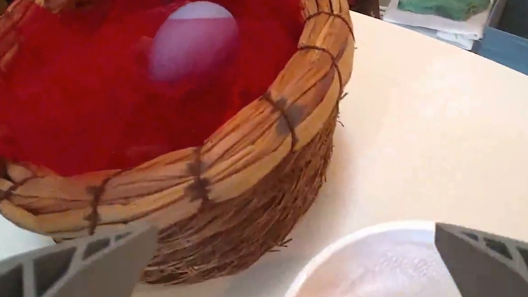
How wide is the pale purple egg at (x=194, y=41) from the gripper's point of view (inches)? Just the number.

1.6

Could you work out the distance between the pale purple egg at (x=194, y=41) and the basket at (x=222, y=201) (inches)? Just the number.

3.1

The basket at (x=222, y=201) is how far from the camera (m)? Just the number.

0.180

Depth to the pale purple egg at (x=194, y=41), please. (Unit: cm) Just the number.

20.7

